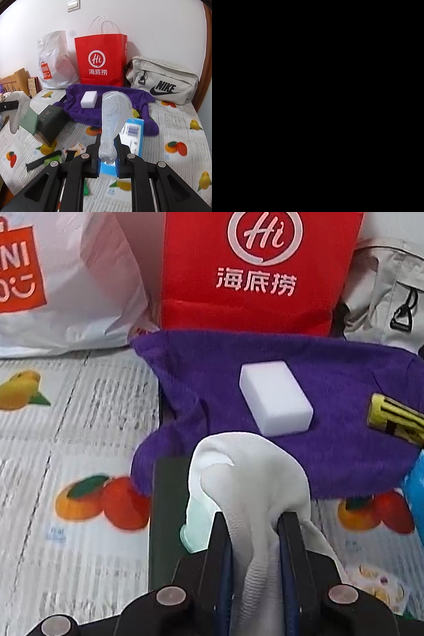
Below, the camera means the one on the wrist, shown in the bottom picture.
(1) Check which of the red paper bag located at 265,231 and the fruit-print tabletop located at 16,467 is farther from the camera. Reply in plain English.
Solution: The red paper bag is the farther one.
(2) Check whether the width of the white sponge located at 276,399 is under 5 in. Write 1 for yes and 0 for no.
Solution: 1
